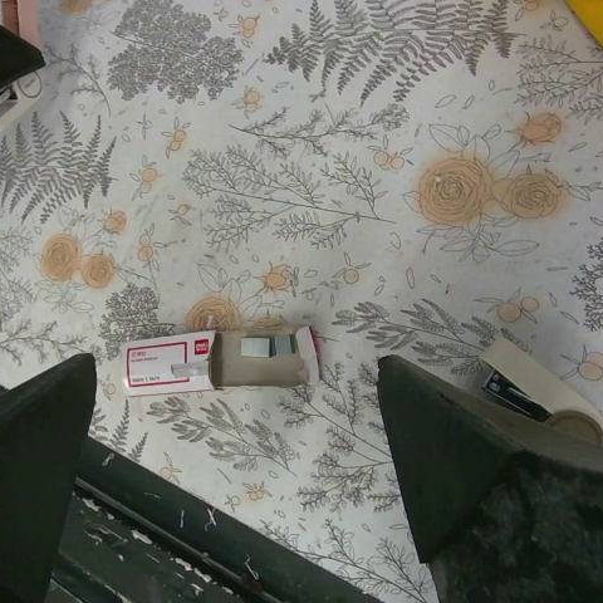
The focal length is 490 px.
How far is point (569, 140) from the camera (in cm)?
26.9
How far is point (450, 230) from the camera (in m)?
0.285
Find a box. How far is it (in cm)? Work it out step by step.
Location: (204, 361)
Opposite edges: (125, 366), (317, 354)
Size in pixels = sqrt((317 - 125)^2 + (366 - 354)^2) = 192 px
Real size: about 12.6 cm
Depth = focal length * real size / size in pixels = 490 * 12.6 / 192 = 32.2 cm
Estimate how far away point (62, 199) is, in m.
0.401
